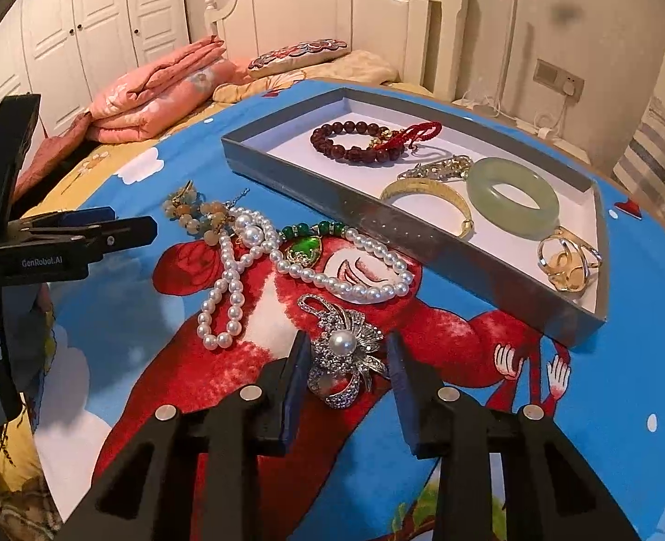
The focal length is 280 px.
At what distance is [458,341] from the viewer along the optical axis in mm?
125

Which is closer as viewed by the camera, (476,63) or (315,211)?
(315,211)

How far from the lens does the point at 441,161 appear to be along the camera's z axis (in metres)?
0.208

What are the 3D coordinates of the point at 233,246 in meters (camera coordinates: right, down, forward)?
(-0.060, -0.014, 0.166)

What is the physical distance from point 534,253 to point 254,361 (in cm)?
18.0

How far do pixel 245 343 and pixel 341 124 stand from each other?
221 mm

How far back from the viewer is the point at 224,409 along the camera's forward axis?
69mm

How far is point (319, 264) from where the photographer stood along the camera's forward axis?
16.0 centimetres

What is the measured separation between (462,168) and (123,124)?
113.3cm

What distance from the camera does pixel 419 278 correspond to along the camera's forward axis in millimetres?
150

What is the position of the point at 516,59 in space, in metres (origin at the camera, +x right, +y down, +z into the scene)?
(0.589, -0.694, 0.589)

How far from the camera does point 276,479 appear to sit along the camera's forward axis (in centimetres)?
9.0

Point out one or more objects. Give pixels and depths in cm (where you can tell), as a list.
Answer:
- green pendant [304,249]: 16.1 cm
- grey tray [345,206]: 16.4 cm
- jade bangle [511,195]
- blue cartoon cloth [591,412]
- gold bangle [430,192]
- gold ring [566,266]

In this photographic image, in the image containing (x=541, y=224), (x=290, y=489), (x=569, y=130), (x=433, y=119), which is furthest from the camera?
(x=569, y=130)

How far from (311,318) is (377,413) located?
2.15 inches

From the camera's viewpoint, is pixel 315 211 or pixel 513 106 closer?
pixel 315 211

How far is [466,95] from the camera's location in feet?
2.651

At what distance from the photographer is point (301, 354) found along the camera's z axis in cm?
10.1
